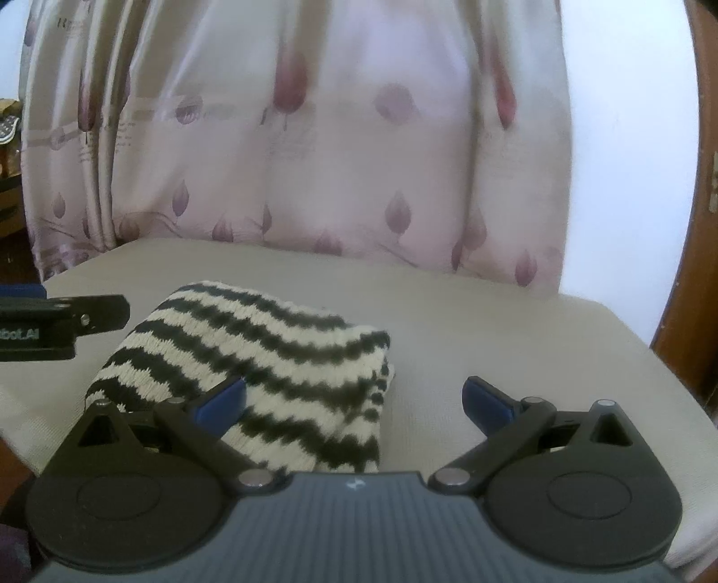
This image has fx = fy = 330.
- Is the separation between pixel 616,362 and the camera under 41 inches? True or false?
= true
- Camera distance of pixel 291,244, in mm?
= 731
